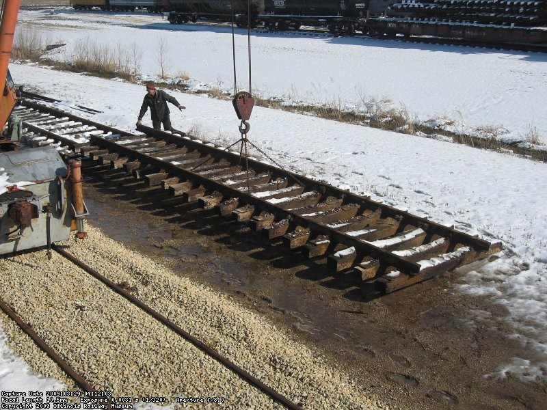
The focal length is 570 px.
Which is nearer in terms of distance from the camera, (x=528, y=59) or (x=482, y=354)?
(x=482, y=354)

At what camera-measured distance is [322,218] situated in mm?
7762

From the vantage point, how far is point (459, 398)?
4.73 meters

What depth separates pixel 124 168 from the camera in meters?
10.2

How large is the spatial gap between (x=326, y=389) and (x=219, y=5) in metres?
40.5

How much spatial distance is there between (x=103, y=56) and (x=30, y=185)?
21.7m

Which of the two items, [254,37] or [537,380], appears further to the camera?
[254,37]

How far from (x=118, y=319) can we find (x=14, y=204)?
6.40 ft

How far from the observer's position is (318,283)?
6.75m

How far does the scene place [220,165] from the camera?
10211 millimetres

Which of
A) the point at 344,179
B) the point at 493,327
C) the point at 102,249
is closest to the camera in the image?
the point at 493,327

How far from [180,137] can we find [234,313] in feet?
20.9

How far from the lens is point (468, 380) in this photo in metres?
4.97

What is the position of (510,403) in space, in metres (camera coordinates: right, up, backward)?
(1.93, -1.62, -4.68)

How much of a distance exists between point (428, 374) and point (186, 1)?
146 ft

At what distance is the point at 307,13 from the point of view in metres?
36.7

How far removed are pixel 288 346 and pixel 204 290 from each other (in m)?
1.44

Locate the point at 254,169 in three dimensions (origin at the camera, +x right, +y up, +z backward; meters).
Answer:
(-0.34, 0.61, -9.98)

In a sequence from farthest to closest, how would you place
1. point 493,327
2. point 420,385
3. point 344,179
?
point 344,179, point 493,327, point 420,385

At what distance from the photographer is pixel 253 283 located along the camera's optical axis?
22.1 feet

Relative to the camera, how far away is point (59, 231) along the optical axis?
7035mm

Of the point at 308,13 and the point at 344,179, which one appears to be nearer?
the point at 344,179

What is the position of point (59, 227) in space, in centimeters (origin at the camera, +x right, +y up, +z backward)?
(-261, -28, -702)
